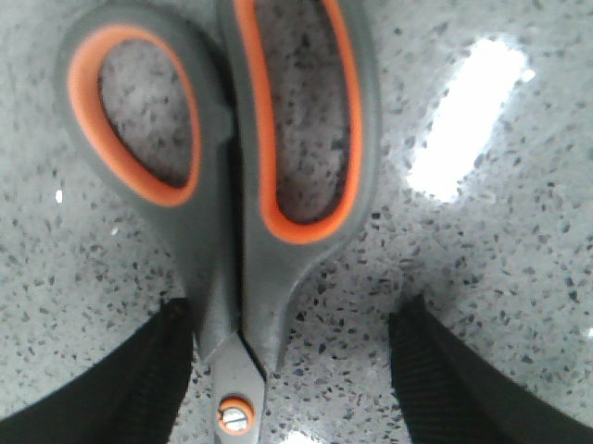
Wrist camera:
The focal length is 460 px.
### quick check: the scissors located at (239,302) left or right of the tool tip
It's left for the scissors located at (239,302).

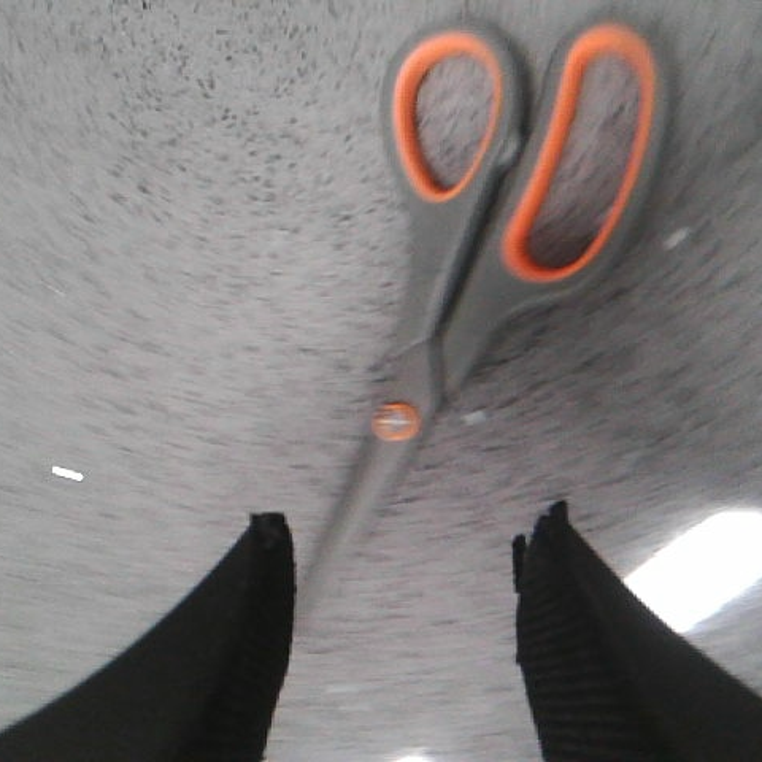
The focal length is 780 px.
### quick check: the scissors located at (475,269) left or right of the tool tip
It's right for the scissors located at (475,269).

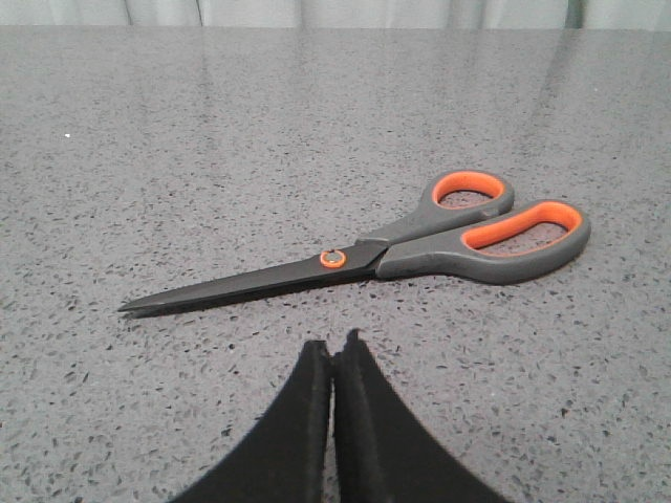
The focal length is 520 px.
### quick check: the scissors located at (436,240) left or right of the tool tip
It's right for the scissors located at (436,240).

